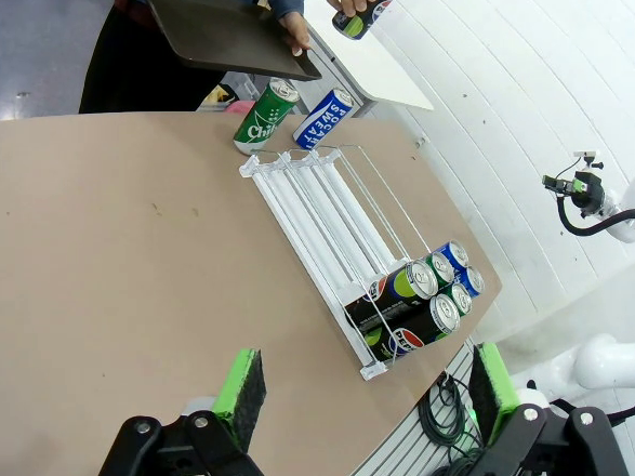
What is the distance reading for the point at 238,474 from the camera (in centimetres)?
7.8

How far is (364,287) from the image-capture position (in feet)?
2.058

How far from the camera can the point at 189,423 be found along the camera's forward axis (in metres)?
0.095

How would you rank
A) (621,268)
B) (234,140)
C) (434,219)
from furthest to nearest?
(621,268)
(434,219)
(234,140)

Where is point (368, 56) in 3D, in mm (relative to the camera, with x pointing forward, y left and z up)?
(1383, -197, 691)

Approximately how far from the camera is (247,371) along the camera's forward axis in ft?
0.397

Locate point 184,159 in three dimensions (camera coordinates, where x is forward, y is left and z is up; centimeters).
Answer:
(54.6, 19.5, 11.5)

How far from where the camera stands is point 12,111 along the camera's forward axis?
1.249 metres

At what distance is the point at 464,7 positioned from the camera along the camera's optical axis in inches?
65.42

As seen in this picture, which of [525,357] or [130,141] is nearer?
[130,141]

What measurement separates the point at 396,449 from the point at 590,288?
4.718 feet

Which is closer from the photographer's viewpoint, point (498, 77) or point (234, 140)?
point (234, 140)

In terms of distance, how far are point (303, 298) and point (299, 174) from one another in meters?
0.237

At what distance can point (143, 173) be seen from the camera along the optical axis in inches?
19.20

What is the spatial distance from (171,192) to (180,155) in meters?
0.073

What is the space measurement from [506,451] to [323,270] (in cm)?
52.9

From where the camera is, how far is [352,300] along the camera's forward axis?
1.974 ft

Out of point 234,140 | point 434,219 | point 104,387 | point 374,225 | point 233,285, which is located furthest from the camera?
point 434,219

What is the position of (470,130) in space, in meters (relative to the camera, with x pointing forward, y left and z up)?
(1.823, -0.769, 0.538)

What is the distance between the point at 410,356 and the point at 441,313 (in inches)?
7.10

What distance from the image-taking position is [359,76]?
119.3 cm

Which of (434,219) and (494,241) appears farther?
(494,241)

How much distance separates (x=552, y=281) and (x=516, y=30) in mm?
1230
